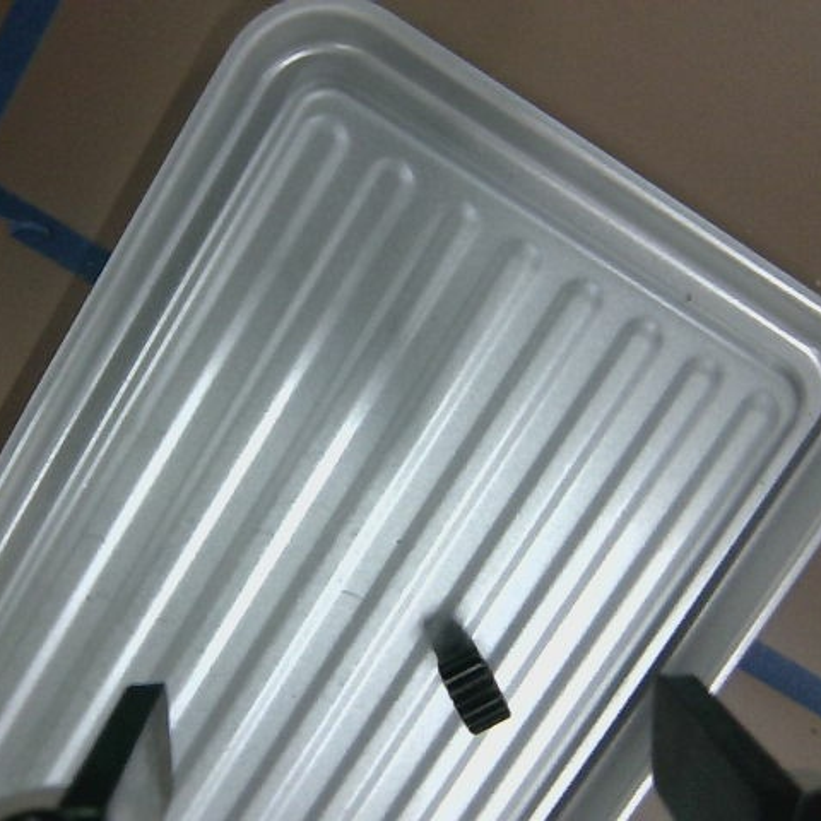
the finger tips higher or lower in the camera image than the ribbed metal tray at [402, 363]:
lower
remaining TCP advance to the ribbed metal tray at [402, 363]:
6 centimetres
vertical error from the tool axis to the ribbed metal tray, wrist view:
6 centimetres up
